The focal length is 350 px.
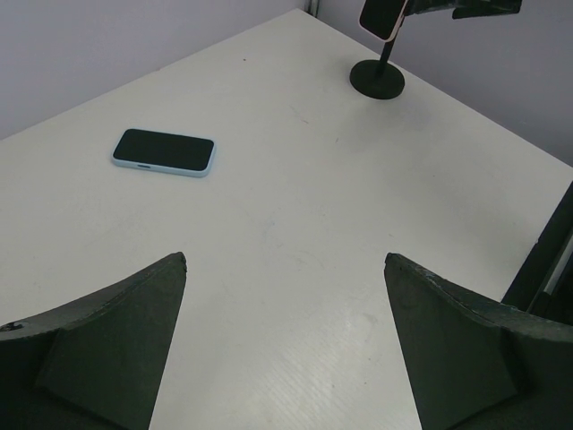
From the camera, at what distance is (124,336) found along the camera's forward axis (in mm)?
94

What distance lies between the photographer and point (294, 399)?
1.264 ft

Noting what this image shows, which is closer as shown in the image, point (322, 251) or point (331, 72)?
point (322, 251)

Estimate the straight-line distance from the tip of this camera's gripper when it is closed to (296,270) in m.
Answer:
0.324

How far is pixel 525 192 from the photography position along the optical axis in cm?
59.1

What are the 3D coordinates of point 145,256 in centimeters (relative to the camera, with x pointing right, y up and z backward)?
(-18.7, -4.7, -45.8)

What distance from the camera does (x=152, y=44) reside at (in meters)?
0.628

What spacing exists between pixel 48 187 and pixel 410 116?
0.619 metres

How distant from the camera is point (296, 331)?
1.397 ft

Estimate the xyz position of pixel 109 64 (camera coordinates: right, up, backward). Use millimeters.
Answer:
(-305, 265, -592)

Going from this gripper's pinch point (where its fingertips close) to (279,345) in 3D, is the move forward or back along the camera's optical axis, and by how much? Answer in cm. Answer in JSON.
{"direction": "forward", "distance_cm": 26.6}

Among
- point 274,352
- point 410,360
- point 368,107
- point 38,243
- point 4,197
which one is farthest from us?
point 368,107

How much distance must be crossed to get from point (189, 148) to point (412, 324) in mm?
500

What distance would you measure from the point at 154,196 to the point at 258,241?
0.167m

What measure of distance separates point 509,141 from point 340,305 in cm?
48.4

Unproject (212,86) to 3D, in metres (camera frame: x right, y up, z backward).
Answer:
(-0.142, 0.251, -0.655)

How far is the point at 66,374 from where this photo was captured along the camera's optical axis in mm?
70

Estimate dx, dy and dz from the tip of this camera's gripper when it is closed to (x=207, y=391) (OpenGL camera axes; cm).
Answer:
(-8.7, -16.9, -23.1)

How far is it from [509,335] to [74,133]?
2.118 ft

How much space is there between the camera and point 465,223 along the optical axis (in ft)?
1.778

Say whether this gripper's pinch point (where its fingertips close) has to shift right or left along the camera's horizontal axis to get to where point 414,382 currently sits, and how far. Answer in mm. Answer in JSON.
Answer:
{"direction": "right", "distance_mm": 43}

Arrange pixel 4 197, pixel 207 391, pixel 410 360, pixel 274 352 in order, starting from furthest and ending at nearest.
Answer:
1. pixel 4 197
2. pixel 274 352
3. pixel 207 391
4. pixel 410 360

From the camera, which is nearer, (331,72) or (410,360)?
(410,360)

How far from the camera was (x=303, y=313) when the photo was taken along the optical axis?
1.441 ft

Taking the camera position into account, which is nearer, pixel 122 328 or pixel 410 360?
pixel 122 328

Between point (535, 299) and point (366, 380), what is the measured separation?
0.277 m

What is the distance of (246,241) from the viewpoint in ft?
1.594
